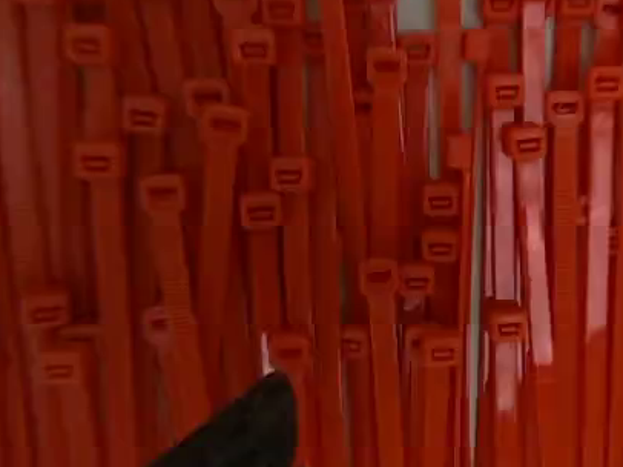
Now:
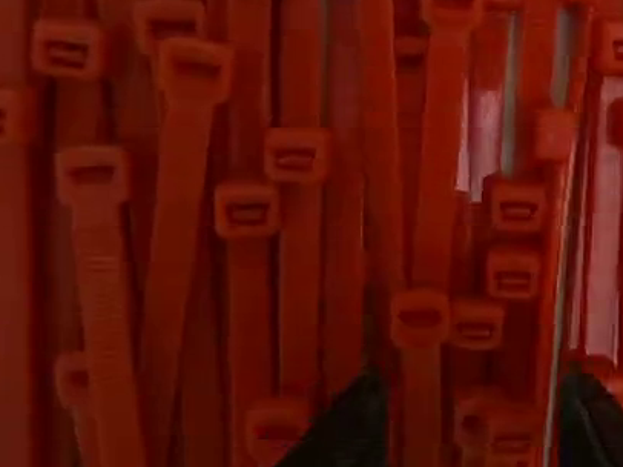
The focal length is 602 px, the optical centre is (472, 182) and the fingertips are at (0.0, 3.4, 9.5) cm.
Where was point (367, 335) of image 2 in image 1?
[344, 288]
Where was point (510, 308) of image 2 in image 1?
[438, 267]
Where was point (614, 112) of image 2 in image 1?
[502, 133]
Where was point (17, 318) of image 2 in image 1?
[118, 288]
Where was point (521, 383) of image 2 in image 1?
[450, 316]
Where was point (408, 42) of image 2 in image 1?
[361, 94]
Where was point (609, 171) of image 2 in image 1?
[503, 171]
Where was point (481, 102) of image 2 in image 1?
[412, 130]
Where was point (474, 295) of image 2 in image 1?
[414, 259]
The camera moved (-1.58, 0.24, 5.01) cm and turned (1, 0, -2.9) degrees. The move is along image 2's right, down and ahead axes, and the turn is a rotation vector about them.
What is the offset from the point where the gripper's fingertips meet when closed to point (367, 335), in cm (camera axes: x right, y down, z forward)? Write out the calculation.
Match in image 1: (344, 288)
Lens distortion: small
With the camera's turn undone = (344, 288) rotated by (-1, 0, 2.9) degrees = (338, 292)
Shift in y = 292 − 335 = -43 px
Pixels from centre = 292 − 182 = 110 px
Depth = (focal length × move down − pixels from centre × move ahead) ÷ shift = (602 × 0.24 − 110 × 5.01) ÷ (-43) = (144.48 − 551.1) ÷ (-43) = -406.62 ÷ (-43) = 9.5 cm
Right of the camera = (x − centre x) × depth ÷ focal length = (367 − 472) × 9.5 ÷ 602 = -1.7 cm
Down from the camera = (y − centre y) × depth ÷ focal length = (335 − 182) × 9.5 ÷ 602 = 2.4 cm
From the fingertips = (right, down, depth) − fingertips = (-1.7, 2.4, 9.5) − (0.0, 3.4, 9.5) = (-1.7, -1.0, 0.0) cm
Would the fingertips close on that exact spot? yes
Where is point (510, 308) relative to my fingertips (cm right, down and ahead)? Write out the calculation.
Match in image 1: (438, 267)
Lens distortion: small
With the camera's turn undone = (438, 267) rotated by (-1, 0, 2.9) degrees = (433, 276)
Shift in x = 433 − 510 = -77 px
Pixels from centre = 433 − 472 = -39 px
Depth = (focal length × move right − pixels from centre × move ahead) ÷ shift = (602 × (-1.58) − (-39) × 5.01) ÷ (-77) = (-951.16 − (-195.39)) ÷ (-77) = -755.77 ÷ (-77) = 9.8 cm
Right of the camera = (x − centre x) × depth ÷ focal length = (510 − 472) × 9.8 ÷ 602 = 0.6 cm
Down from the camera = (y − centre y) × depth ÷ focal length = (308 − 182) × 9.8 ÷ 602 = 2.1 cm
From the fingertips = (right, down, depth) − fingertips = (0.6, 2.1, 9.8) − (0.0, 3.4, 9.5) = (0.6, -1.3, 0.3) cm
Would the fingertips close on that exact spot? maybe
